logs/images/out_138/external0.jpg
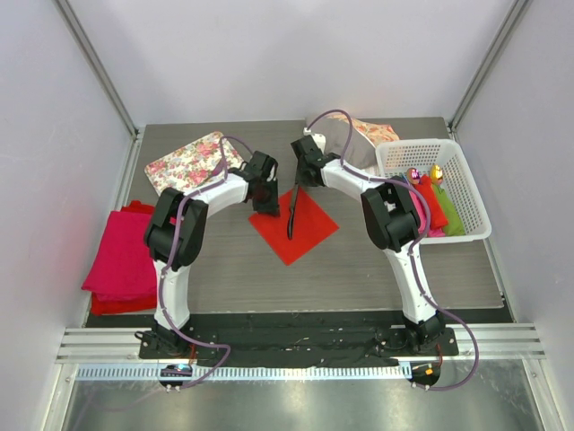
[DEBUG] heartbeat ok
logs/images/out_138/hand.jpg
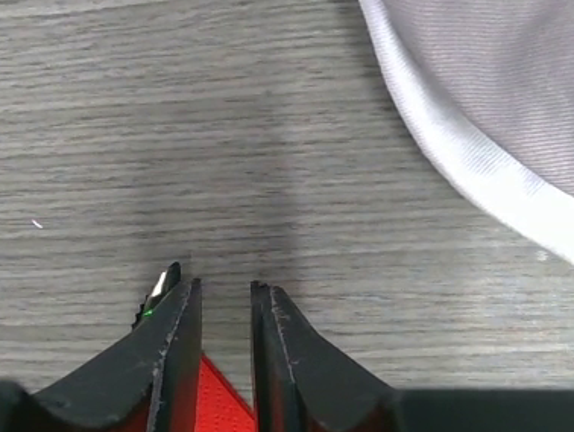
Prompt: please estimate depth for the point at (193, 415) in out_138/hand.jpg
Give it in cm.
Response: 14.3

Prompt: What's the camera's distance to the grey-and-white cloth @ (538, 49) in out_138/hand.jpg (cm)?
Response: 10.9

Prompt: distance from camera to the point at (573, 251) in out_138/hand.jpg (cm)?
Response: 13.0

